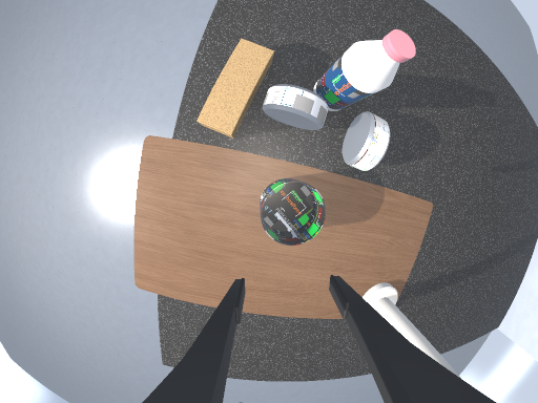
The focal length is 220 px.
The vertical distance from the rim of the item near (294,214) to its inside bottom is 2.0 inches.
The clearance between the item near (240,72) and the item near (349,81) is 3.0 inches.
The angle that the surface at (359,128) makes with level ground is 90 deg.
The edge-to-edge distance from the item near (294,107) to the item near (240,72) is 0.7 inches.
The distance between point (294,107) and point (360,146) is 4.1 inches.
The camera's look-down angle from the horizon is 78 deg.
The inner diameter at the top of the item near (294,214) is 3.3 inches.
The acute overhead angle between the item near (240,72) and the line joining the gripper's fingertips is 65 deg.
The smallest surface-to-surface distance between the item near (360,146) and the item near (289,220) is 2.5 inches.
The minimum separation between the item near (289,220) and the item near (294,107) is 3.0 inches.
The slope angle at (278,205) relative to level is 0 deg.
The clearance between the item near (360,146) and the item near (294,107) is 2.1 inches.
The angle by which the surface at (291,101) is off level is 17 deg.
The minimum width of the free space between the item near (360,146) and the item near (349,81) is 0.8 inches.
